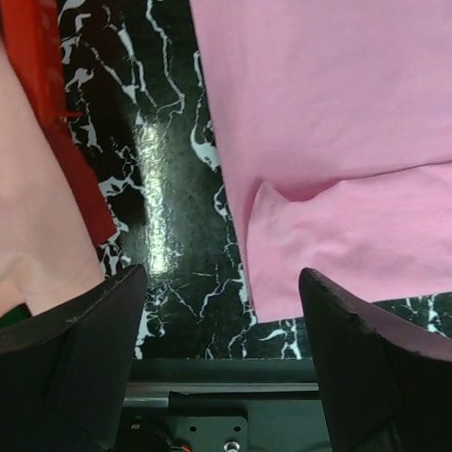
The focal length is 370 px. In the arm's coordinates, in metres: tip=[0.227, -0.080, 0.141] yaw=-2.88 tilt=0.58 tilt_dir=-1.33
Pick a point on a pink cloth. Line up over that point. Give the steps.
Pink cloth: pixel (371, 118)
Spot straight below the gripper: (222, 205)
Error right in the picture ≈ 0.103 m
Error up in the picture ≈ 0.065 m
Picture right, in the arm's axes = (cos(yaw), sin(yaw)) = (cos(-2.88), sin(-2.88)) = (-0.966, -0.259)
Picture up, in the arm's axes = (-sin(yaw), cos(yaw)) = (0.259, -0.966)
Move = error right · picture right + error up · picture up = 0.103 · (-0.966, -0.259) + 0.065 · (0.259, -0.966) = (-0.083, -0.089) m
Goal = tip + move = (0.227, -0.080) + (-0.083, -0.089) = (0.144, -0.169) m
Length of the move = √((-0.083)² + (-0.089)²) = 0.122 m
Already lined up (within 0.02 m)? 0.122 ≥ 0.02, so no
